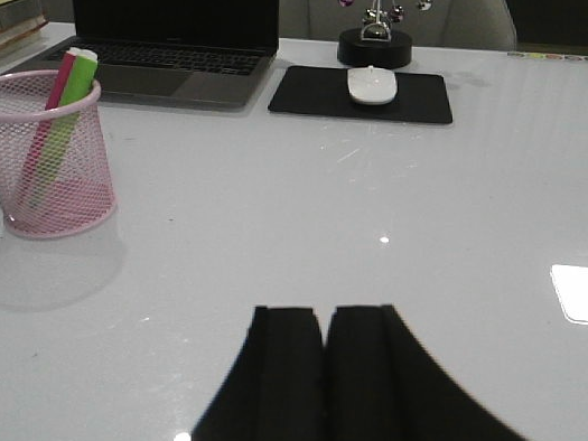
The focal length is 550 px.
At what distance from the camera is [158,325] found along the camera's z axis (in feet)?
1.129

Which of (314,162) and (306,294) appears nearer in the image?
(306,294)

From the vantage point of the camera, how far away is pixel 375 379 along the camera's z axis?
9.4cm

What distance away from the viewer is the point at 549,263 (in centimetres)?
39.6

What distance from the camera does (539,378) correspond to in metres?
0.310

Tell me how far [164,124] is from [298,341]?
1.699 feet

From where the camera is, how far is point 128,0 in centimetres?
79.1

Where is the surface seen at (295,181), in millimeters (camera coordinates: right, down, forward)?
(1, -34, 489)

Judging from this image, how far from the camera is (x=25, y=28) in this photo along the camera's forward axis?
0.790 metres

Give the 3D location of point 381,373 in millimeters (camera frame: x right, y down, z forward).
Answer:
(15, 26, 96)

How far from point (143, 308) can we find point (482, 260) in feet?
0.776

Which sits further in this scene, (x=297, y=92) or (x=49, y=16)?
(x=49, y=16)

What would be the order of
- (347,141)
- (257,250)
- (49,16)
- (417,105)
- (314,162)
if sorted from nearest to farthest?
(257,250) < (314,162) < (347,141) < (417,105) < (49,16)

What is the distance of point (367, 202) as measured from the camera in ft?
1.521

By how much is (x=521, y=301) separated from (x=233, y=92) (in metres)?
0.412

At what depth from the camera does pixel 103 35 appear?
815 millimetres

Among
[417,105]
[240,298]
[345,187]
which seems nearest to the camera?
[240,298]

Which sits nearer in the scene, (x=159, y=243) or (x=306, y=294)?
(x=306, y=294)

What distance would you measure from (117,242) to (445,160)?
308mm

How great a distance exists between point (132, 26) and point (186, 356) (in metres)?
0.625

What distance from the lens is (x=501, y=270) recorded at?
389 mm

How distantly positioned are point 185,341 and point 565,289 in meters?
0.253

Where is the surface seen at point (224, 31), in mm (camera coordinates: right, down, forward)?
(-99, -270, 786)
